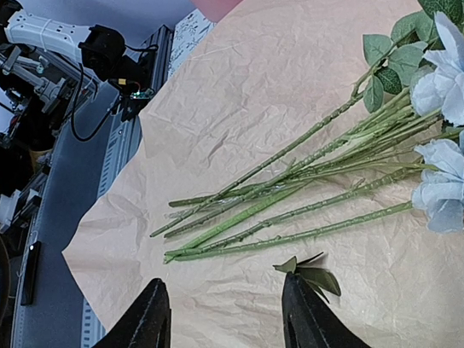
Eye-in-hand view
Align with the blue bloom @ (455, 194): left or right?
right
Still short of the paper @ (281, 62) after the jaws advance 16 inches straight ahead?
nope
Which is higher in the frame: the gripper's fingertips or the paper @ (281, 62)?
the paper @ (281, 62)
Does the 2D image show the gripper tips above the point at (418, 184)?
nope
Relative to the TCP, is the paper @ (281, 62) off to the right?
yep
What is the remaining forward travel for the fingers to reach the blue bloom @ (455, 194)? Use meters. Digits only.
0.035
